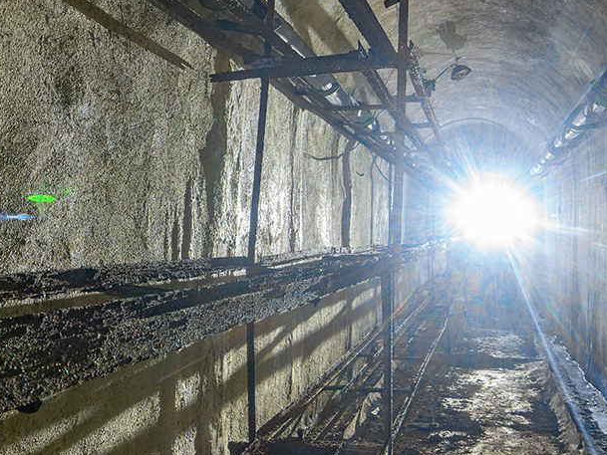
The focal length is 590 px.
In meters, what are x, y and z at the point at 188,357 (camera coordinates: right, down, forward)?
(-0.74, 0.83, 3.72)

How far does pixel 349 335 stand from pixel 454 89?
5.10m

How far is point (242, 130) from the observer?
14.8 ft

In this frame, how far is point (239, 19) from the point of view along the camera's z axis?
350 cm

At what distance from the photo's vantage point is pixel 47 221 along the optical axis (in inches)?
96.0

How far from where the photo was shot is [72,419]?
2603 millimetres

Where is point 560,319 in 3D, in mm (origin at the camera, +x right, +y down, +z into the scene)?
(5045, 1811, 12012)

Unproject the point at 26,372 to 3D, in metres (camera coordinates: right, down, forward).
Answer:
(-0.56, 0.30, 1.17)

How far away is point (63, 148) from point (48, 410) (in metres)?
1.13

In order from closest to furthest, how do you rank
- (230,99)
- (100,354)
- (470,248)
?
(100,354)
(230,99)
(470,248)

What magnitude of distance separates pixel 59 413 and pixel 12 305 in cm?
60

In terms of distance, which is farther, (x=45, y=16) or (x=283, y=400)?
(x=283, y=400)

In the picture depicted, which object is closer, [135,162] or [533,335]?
[135,162]

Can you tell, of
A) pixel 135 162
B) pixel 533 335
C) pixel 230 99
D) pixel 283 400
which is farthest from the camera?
pixel 533 335

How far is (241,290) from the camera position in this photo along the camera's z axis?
2408mm

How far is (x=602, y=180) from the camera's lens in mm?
8197

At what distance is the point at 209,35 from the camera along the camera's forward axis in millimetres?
3552

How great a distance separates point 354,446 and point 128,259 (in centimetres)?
232

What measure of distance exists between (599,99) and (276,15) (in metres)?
4.16

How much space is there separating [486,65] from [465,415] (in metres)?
5.22

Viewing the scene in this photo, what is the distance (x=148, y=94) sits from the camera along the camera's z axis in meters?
3.19

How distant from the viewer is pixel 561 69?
7.98m

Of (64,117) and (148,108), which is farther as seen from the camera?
(148,108)
